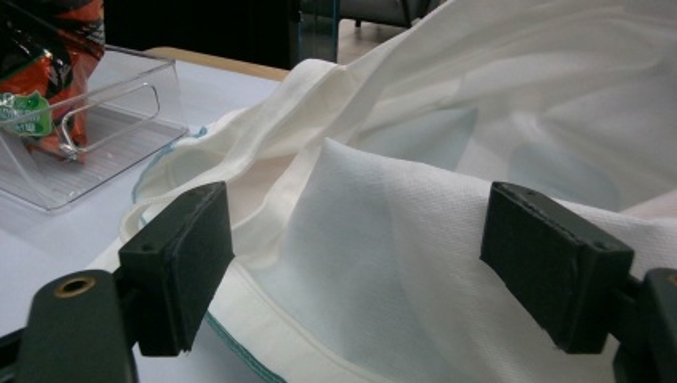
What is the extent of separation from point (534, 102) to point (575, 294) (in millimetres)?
187

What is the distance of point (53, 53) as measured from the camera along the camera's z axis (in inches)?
12.16

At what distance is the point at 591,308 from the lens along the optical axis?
0.228ft

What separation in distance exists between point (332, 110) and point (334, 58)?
6.815 feet

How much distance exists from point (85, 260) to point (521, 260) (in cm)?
26.3

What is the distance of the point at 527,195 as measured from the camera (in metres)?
0.091

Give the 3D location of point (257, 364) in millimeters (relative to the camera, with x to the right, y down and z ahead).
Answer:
(-33, 73, 146)

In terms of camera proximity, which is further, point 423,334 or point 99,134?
point 99,134

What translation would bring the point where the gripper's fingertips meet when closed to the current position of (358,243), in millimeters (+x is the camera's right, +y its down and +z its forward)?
(1, 16, 51)

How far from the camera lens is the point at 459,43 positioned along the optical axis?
207 millimetres

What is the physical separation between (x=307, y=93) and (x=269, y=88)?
1.008 feet

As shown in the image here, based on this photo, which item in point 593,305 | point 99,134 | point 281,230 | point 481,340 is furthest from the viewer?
point 99,134

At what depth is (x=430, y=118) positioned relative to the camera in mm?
239

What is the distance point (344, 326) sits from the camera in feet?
0.540

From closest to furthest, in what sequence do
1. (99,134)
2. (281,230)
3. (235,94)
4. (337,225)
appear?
(337,225) < (281,230) < (99,134) < (235,94)

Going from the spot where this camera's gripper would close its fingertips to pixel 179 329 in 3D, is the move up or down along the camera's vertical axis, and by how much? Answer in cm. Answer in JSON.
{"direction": "down", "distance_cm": 2.1}

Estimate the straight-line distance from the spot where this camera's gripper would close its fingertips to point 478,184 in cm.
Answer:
5.2

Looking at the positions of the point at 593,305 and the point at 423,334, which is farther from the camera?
the point at 423,334

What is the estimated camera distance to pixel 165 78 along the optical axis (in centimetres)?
32.2

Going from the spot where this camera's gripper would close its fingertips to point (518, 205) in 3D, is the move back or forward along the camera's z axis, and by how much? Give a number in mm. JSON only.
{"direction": "back", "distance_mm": 25}

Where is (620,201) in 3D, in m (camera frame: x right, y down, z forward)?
(0.163, 0.006, 0.197)

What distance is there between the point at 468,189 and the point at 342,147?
0.221 feet

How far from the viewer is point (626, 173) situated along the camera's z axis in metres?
0.195

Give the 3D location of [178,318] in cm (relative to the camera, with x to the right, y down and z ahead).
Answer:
(-3.4, 2.7, 7.3)

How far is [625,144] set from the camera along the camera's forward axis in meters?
0.193

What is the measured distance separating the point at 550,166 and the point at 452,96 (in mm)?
76

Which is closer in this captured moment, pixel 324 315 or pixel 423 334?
pixel 423 334
